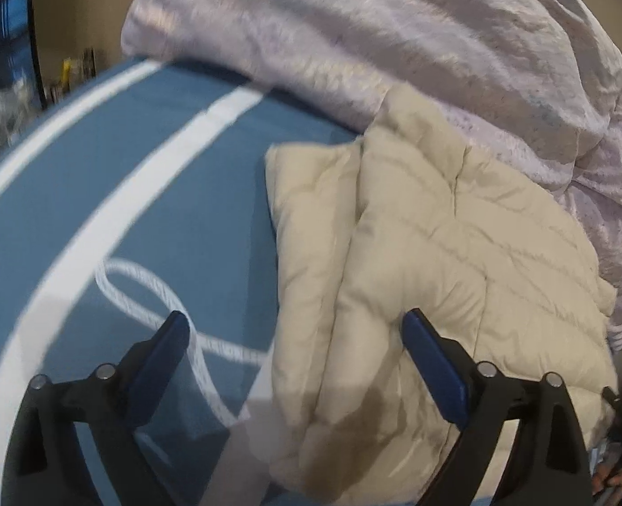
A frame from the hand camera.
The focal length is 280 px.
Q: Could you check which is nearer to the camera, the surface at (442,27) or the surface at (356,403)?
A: surface at (356,403)
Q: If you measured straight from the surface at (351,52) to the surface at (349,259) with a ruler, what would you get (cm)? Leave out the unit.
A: 21.1
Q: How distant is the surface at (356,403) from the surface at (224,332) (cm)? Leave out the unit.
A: 6.9
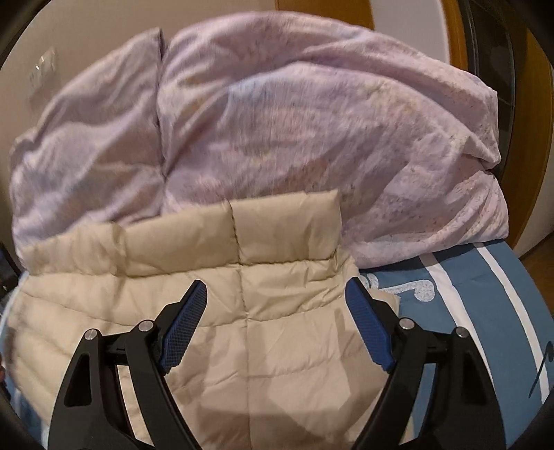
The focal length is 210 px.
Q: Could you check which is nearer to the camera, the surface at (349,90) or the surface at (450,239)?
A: surface at (349,90)
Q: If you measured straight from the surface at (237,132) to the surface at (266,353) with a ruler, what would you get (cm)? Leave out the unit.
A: 21.6
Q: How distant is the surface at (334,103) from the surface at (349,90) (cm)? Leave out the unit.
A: 2.2
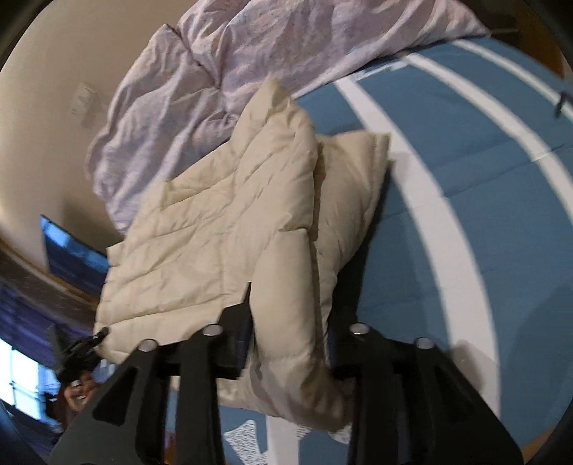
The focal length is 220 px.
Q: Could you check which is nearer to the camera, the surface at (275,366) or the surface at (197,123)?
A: surface at (275,366)
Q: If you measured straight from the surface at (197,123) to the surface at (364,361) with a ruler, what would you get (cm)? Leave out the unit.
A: 53.4
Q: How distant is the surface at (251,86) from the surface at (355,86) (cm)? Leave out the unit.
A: 23.6
